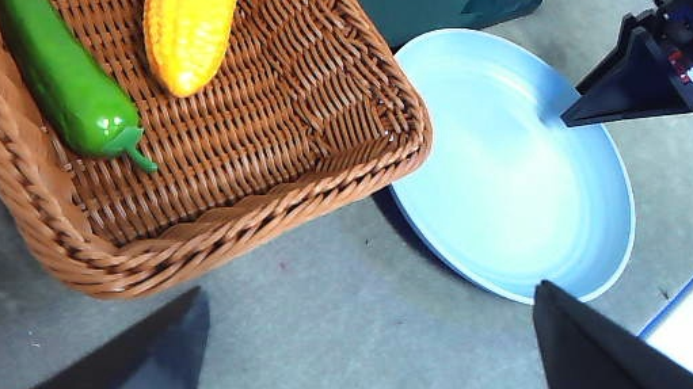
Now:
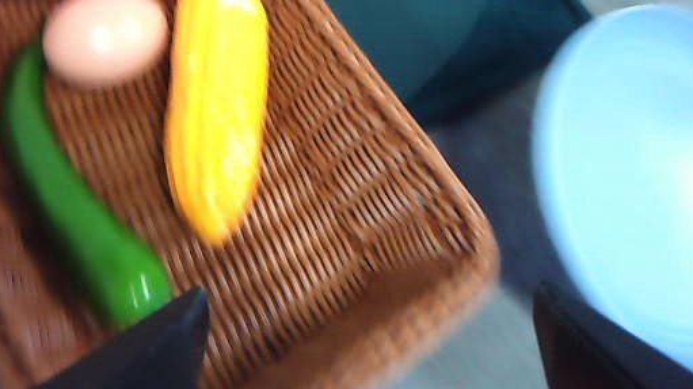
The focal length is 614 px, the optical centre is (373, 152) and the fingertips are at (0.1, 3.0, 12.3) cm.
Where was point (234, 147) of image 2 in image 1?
[207, 17]
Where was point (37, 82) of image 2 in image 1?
out of view
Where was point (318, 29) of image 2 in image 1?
out of view
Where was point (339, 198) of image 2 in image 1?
[297, 90]
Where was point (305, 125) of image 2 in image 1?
[272, 25]
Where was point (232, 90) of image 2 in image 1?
out of view
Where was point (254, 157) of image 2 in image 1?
[224, 32]
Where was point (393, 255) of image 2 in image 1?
[341, 139]
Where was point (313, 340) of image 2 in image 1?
[264, 193]
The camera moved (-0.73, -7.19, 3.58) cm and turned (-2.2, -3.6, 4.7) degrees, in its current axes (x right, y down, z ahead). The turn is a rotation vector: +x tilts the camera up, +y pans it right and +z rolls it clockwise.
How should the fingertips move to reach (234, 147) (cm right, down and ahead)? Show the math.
Match in image 1: (207, 17)
Lens distortion: small
Without the rotation = (207, 17) rotated by (2.2, 3.6, -4.7) degrees = (235, 7)
Parallax in y = 7 - 147 = -140 px
Pixels from centre = 7 - 152 = -145 px
Depth = (focal length * move down - pixels from centre * move ahead) / parallax = (614 * (-7.19) - (-145) * 3.58) / (-140) = (-4414.66 - (-519.1)) / (-140) = -3895.56 / (-140) = 27.8 cm
Right of the camera = (x - centre x) * depth / focal length = (234 - 373) * 27.8 / 614 = -6.3 cm
Down from the camera = (y - centre y) * depth / focal length = (147 - 152) * 27.8 / 614 = -0.2 cm
From the fingertips = (right, down, depth) - fingertips = (-6.3, -0.2, 27.8) - (0.1, 3.0, 12.3) = (-6.4, -3.2, 15.5) cm
Between the fingers? no
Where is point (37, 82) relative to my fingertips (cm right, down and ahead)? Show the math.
Match in image 1: out of view, so can't triangulate
Depth ≈ 28.3 cm
Right of the camera = (x - centre x) * depth / focal length = (37 - 373) * 28.3 / 614 = -15.5 cm
Down from the camera = (y - centre y) * depth / focal length = (82 - 152) * 28.3 / 614 = -3.2 cm
From the fingertips = (right, down, depth) - fingertips = (-15.5, -3.2, 28.3) - (0.1, 3.0, 12.3) = (-15.6, -6.2, 16.0) cm
Between the fingers? no
